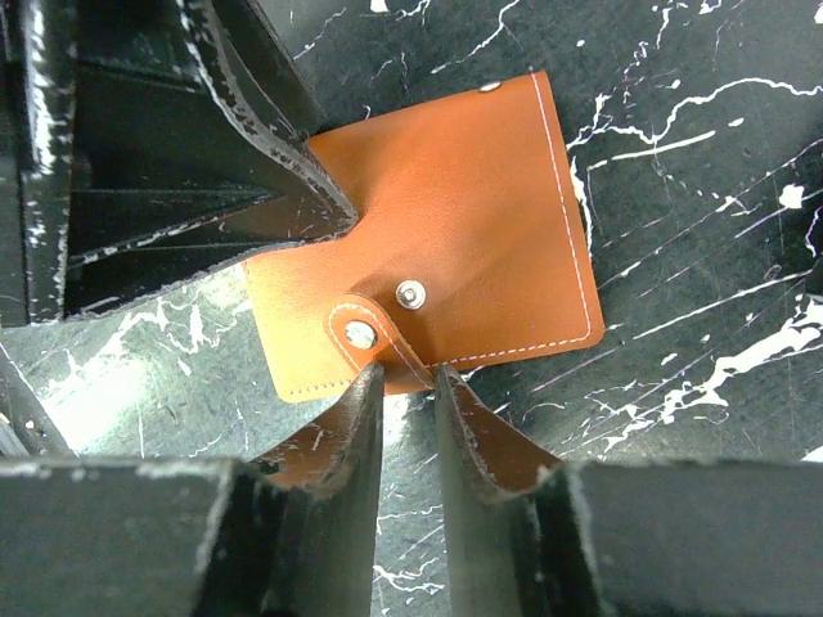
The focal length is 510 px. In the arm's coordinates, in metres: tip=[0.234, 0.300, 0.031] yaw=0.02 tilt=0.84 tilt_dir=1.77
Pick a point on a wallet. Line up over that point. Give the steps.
Wallet: pixel (461, 270)
Going straight down, the gripper lands at: (411, 378)
Offset right in the image ≈ 0.015 m
Offset up in the image ≈ 0.032 m
Image right, in the arm's axes = (cos(yaw), sin(yaw)) = (cos(0.02), sin(0.02)) = (1.000, 0.020)
Image up, in the arm's axes = (-sin(yaw), cos(yaw)) = (-0.020, 1.000)
Move = offset right × image right + offset up × image up = 0.015 × (1.000, 0.020) + 0.032 × (-0.020, 1.000) = (0.014, 0.032) m
Target = tip + move = (0.234, 0.300) + (0.014, 0.032) = (0.248, 0.332) m
Distance to move = √(0.014² + 0.032²) = 0.035 m
Lined up already (within 0.02 m)? 0.035 ≥ 0.02, so no
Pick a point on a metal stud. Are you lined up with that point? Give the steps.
Metal stud: pixel (409, 292)
Going straight down, the gripper lands at: (411, 378)
Offset right in the image ≈ 0.000 m
Offset up in the image ≈ 0.025 m
Image right, in the arm's axes = (cos(yaw), sin(yaw)) = (cos(0.02), sin(0.02)) = (1.000, 0.020)
Image up, in the arm's axes = (-sin(yaw), cos(yaw)) = (-0.020, 1.000)
Move = offset right × image right + offset up × image up = 0.000 × (1.000, 0.020) + 0.025 × (-0.020, 1.000) = (-0.001, 0.025) m
Target = tip + move = (0.234, 0.300) + (-0.001, 0.025) = (0.233, 0.325) m
Distance to move = √((-0.001)² + 0.025²) = 0.025 m
Lined up (within 0.02 m)? 0.025 ≥ 0.02, so no
